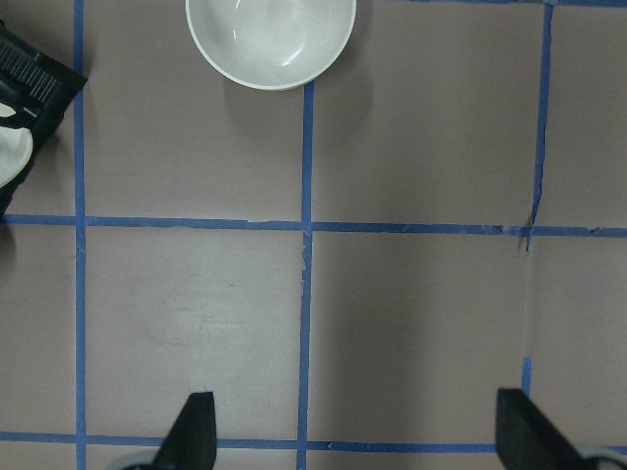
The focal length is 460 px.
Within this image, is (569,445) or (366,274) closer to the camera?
(569,445)

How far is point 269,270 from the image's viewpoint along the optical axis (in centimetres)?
48.7

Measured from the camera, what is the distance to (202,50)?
40.4 cm

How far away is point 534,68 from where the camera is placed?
0.470 metres

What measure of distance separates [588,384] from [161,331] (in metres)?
0.464

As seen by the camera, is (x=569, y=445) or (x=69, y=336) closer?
(x=569, y=445)

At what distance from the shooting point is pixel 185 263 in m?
0.487

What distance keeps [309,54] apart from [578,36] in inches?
10.93

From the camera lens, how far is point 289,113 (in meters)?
0.477

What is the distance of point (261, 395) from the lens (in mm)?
495

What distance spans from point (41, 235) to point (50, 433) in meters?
0.217

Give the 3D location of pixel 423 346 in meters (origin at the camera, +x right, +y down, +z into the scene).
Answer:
(0.117, 0.119, 0.489)

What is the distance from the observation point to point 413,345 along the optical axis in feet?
1.606

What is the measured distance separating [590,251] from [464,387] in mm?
196

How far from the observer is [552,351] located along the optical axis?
48.8 cm

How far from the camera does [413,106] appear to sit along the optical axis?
47.4cm

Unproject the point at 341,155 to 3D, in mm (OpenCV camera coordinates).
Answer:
(29, -83, 479)

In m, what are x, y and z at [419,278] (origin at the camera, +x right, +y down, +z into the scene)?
(0.112, 0.047, 0.485)

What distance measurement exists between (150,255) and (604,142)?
0.490 m

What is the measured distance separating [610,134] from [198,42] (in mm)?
420
